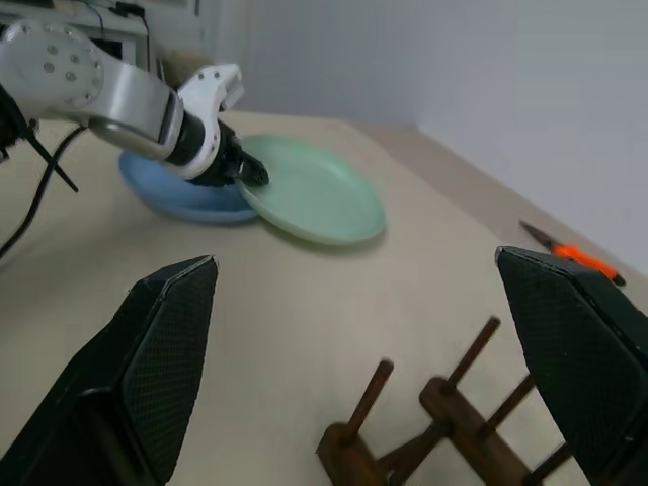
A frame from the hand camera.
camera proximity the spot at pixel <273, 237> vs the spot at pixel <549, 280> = the spot at pixel <549, 280>
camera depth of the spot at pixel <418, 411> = 294 mm
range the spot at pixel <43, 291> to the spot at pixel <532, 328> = 328 mm
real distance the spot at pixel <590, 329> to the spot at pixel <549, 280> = 14 mm
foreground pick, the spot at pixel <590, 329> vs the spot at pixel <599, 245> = the spot at pixel <590, 329>
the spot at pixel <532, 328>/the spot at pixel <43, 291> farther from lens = the spot at pixel <43, 291>
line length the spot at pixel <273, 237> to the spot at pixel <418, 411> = 218 mm
